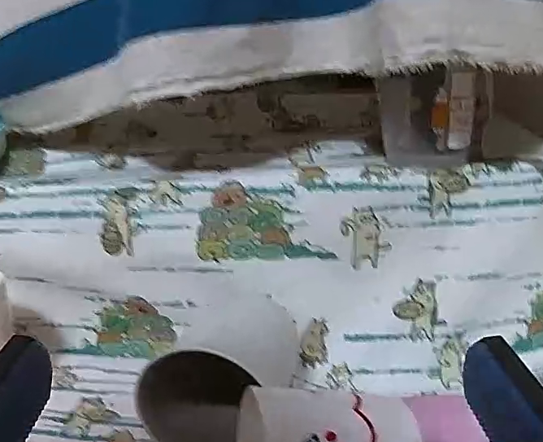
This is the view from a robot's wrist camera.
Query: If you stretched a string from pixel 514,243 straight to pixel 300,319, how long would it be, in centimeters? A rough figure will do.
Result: 19
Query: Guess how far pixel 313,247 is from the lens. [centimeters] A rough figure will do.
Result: 39
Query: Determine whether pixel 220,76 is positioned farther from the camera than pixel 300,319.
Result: no
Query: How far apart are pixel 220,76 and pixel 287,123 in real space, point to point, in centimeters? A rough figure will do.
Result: 18
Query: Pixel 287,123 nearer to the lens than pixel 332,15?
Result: no
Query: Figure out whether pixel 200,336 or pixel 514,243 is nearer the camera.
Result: pixel 200,336
